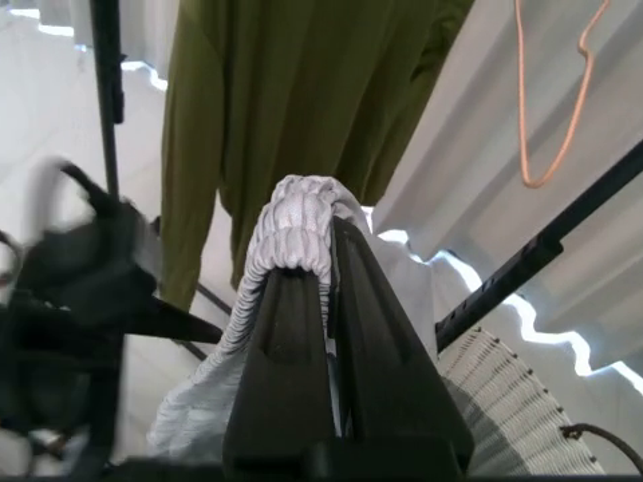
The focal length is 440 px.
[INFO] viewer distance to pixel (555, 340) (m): 1.456
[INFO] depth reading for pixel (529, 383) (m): 0.753
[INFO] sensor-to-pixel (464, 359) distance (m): 0.830
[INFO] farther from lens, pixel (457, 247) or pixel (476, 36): pixel (457, 247)
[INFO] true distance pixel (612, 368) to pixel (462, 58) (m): 1.095
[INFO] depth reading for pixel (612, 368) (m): 1.439
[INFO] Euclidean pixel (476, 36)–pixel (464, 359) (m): 0.713
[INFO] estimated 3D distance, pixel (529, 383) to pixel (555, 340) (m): 0.815
